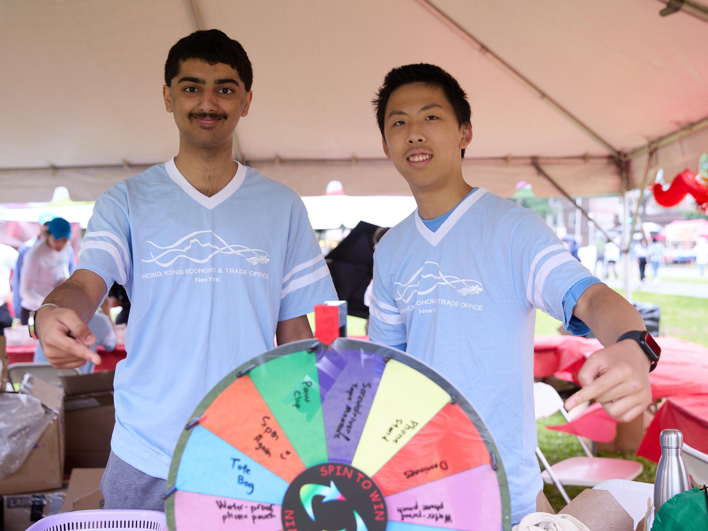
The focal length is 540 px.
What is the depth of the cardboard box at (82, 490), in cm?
219.9
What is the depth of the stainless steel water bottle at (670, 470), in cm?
99.4
